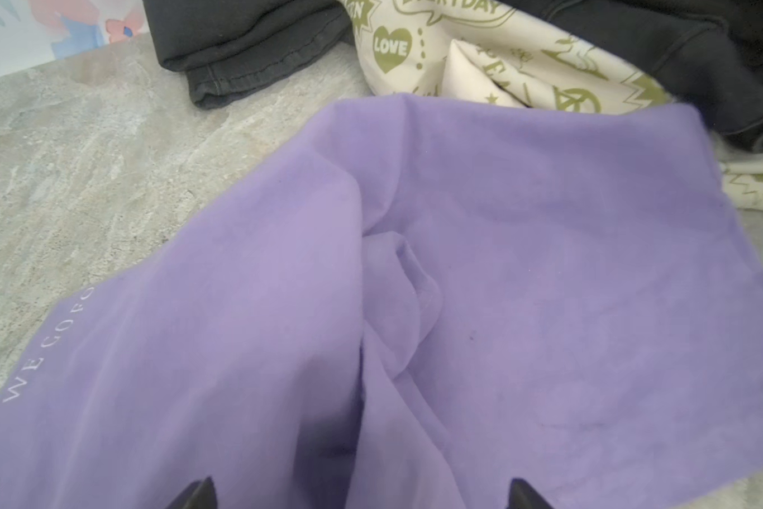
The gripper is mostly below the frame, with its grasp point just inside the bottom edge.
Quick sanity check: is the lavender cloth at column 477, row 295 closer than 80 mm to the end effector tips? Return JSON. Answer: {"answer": false}
